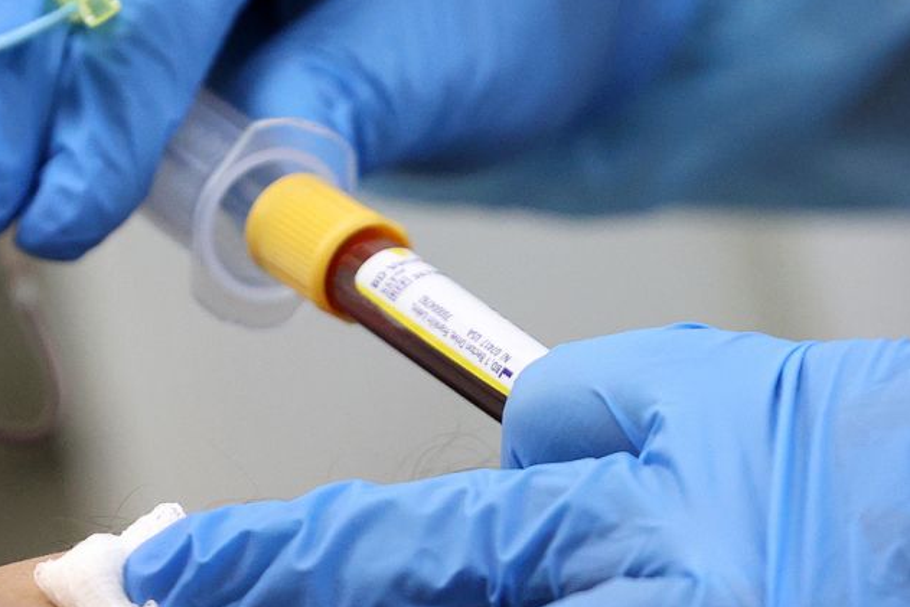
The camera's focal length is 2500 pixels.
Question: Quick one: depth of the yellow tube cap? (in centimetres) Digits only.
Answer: 44.7

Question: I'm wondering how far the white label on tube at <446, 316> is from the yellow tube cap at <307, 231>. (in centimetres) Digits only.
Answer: 3.7

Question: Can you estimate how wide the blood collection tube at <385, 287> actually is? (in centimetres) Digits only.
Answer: 1.6

